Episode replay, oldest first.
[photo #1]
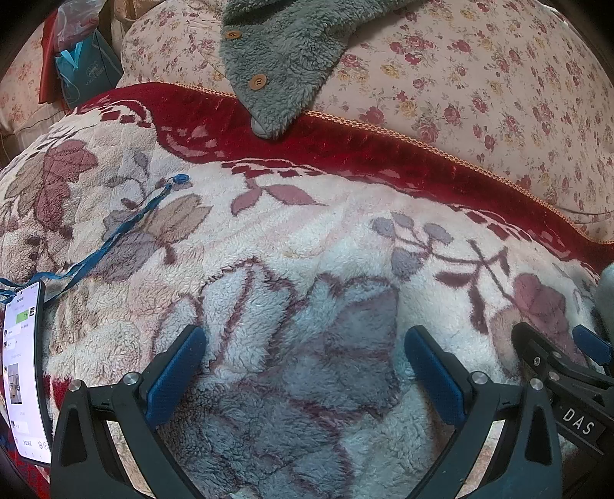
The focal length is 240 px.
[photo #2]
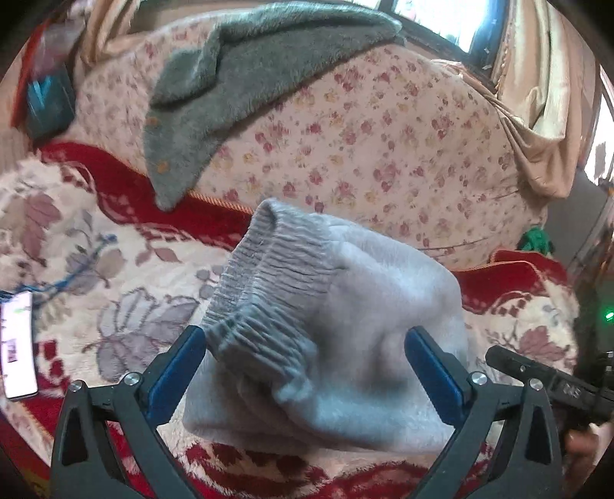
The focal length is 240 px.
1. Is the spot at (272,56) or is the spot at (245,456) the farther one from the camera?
the spot at (272,56)
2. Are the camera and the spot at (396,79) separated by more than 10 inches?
yep
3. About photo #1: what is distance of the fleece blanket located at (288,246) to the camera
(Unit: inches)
~5.9 inches
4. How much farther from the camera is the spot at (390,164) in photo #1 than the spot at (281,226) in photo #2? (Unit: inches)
5.0 inches
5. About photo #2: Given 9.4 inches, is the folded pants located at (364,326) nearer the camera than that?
yep
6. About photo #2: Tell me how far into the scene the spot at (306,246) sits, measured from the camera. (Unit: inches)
~5.5 inches
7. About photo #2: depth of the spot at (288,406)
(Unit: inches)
~4.1 inches
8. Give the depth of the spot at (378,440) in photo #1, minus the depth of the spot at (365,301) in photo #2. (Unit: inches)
-3.0 inches
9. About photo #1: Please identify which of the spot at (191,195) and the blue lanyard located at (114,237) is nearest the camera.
the blue lanyard located at (114,237)
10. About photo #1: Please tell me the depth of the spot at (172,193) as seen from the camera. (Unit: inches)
~8.5 inches
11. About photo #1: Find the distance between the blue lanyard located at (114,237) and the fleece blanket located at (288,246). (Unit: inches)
~6.0 inches
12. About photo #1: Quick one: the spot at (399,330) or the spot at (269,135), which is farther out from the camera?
the spot at (269,135)
